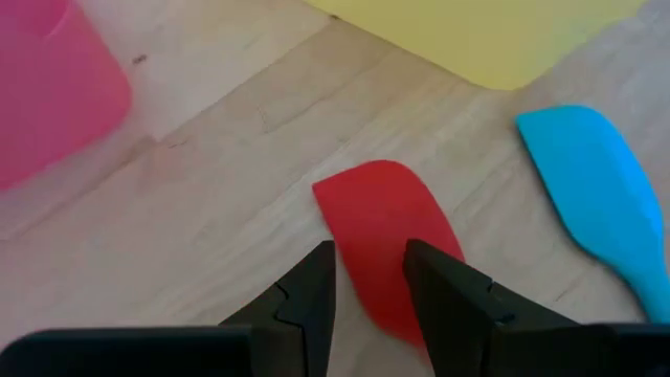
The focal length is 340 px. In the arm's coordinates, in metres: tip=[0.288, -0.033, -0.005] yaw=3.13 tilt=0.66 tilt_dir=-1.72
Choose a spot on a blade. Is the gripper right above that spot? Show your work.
Blade: at (386, 236)
Going straight down, the gripper lands at: (367, 252)
Gap right in the image: about 0.007 m
Gap up in the image: about 0.005 m
Image right, in the arm's axes = (cos(yaw), sin(yaw)) = (cos(3.13), sin(3.13)) = (-1.000, 0.012)
Image up, in the arm's axes = (-sin(yaw), cos(yaw)) = (-0.012, -1.000)
Move = gap right * image right + gap up * image up = 0.007 * (-1.000, 0.012) + 0.005 * (-0.012, -1.000) = (-0.007, -0.005) m
Target = tip + move = (0.288, -0.033) + (-0.007, -0.005) = (0.281, -0.038) m
Length of the move = sqrt((-0.007)^2 + (-0.005)^2) = 0.009 m
Lined up (within 0.02 m)? 0.009 < 0.02, so yes
